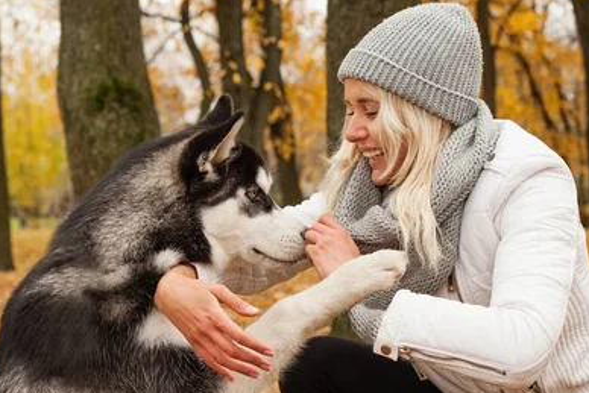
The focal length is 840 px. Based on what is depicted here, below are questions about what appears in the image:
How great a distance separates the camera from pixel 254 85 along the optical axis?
1825 centimetres

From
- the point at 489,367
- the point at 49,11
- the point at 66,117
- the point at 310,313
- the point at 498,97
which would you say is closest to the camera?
the point at 489,367

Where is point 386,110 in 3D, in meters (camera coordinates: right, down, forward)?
(0.34, -0.32, 3.11)

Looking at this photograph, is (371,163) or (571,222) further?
(371,163)

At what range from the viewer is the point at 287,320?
306cm

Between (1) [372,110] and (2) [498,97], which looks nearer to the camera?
(1) [372,110]

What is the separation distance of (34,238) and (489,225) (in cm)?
2992

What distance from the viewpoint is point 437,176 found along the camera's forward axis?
9.69 ft

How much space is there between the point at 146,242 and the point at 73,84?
3601 mm

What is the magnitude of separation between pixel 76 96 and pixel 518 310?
4661mm

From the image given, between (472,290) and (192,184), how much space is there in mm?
1173

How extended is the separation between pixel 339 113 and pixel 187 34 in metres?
13.7

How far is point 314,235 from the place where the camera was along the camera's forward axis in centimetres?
323

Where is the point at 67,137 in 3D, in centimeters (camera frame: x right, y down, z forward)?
(-178, -46, 648)

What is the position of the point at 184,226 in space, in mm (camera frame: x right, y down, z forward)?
(-442, 122, 3344)

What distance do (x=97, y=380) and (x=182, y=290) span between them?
463 millimetres

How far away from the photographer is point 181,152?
133 inches

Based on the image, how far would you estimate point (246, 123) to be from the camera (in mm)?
17243

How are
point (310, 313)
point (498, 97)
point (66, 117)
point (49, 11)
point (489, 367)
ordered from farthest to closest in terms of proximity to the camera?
point (498, 97), point (49, 11), point (66, 117), point (310, 313), point (489, 367)

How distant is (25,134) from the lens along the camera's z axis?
5297 cm

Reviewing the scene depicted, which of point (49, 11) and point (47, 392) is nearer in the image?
point (47, 392)

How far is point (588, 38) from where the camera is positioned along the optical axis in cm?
2136

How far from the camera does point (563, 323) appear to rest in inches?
111
